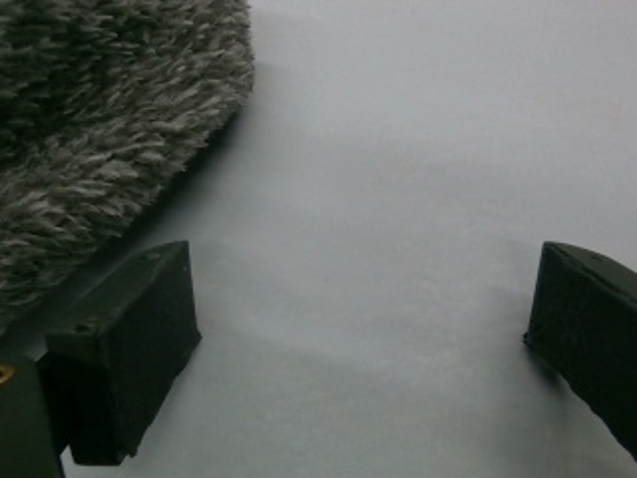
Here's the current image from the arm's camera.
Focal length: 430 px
Point (287,375) further away than point (317,28)? Write 1 for yes and 0 for no.
Answer: 0
From where the camera sits, does point (556,136) lie nearer than point (508,411)? Write 1 for yes and 0 for no.
Answer: 0
From where this photo was taken, how far away is point (432,439)? Answer in a sentence.
Answer: The range from the camera to point (432,439) is 109mm.
distance from camera to point (325,391)? Answer in a sentence.
Answer: The estimated depth of point (325,391) from the camera is 116mm.
How far apart are point (508,411) and point (325,391) in real space, point to point? Answer in a sentence.
Answer: The distance from point (508,411) to point (325,391) is 48mm.
how far between point (393,343) and point (556,136)
Answer in a sentence.
Answer: The distance separating point (393,343) and point (556,136) is roughly 94mm.
